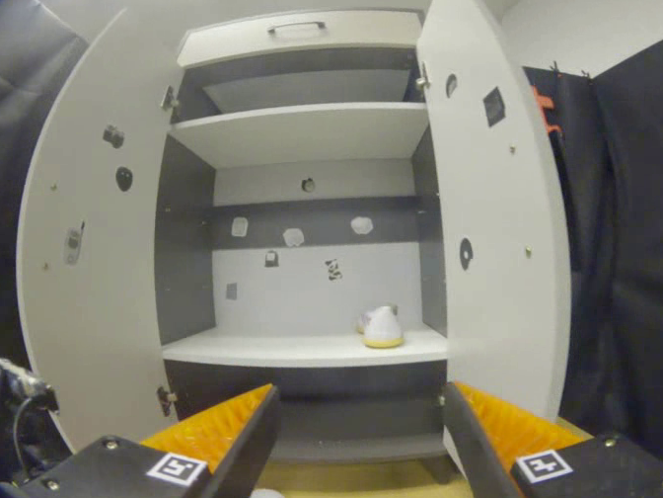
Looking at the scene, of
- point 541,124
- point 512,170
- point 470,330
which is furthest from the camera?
point 470,330

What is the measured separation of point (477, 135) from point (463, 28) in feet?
0.550

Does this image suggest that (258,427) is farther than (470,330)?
No

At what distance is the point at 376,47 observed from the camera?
0.507m

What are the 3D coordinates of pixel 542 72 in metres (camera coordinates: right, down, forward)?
(0.791, -0.798, 0.841)

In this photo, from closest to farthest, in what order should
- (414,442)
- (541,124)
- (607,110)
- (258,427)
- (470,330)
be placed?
(258,427) < (541,124) < (470,330) < (414,442) < (607,110)

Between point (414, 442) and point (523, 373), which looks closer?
point (523, 373)

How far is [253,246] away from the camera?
741 mm

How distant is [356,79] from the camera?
2.054ft

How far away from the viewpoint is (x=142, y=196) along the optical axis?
0.435 m

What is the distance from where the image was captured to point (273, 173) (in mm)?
755

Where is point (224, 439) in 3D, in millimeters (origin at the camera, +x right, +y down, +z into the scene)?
(-42, 79, 93)

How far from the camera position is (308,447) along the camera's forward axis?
44.9 centimetres

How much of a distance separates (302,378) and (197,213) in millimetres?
482

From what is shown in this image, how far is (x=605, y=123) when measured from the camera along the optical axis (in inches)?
28.94

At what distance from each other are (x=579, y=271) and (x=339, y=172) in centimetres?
80.0

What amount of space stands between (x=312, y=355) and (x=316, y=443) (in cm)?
20.0

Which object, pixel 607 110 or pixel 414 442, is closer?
pixel 414 442

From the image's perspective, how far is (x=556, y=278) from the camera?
181 mm

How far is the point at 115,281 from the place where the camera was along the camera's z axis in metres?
0.365

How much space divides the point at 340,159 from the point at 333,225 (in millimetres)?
188

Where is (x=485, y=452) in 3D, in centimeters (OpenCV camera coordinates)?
(5.0, 7.8, 7.7)

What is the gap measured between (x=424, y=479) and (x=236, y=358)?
0.424 meters
